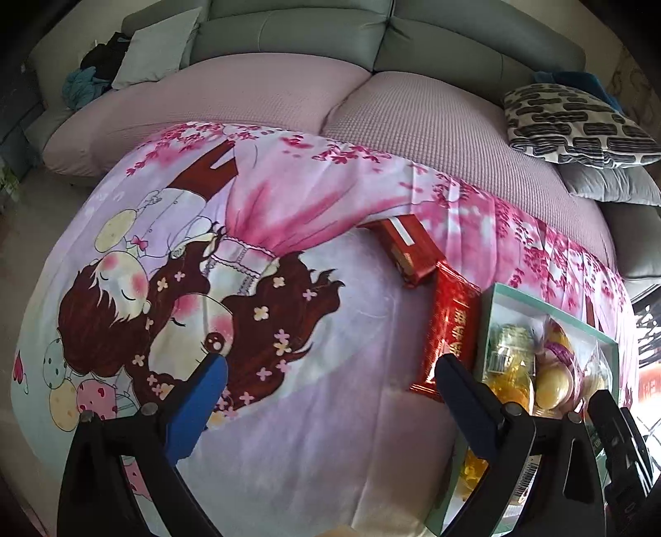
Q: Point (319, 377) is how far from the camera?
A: approx. 18.4 cm
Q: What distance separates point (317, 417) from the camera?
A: approx. 17.1 cm
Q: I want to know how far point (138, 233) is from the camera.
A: approx. 21.7 cm
